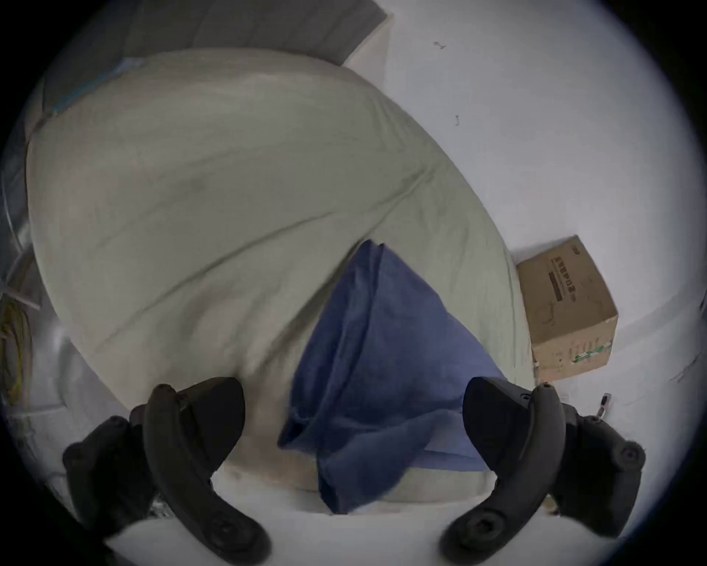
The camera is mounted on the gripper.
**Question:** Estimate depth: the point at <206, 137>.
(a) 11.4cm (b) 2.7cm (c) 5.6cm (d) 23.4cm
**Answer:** (a)

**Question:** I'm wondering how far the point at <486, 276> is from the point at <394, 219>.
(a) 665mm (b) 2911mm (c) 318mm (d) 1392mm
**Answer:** (c)

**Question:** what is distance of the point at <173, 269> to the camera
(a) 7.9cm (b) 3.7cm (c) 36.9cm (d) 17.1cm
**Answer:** (a)

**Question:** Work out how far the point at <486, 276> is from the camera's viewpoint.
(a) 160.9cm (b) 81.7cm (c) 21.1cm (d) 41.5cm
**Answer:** (d)

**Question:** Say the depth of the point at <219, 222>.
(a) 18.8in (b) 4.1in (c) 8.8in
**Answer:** (b)

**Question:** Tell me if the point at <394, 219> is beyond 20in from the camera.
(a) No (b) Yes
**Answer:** (a)

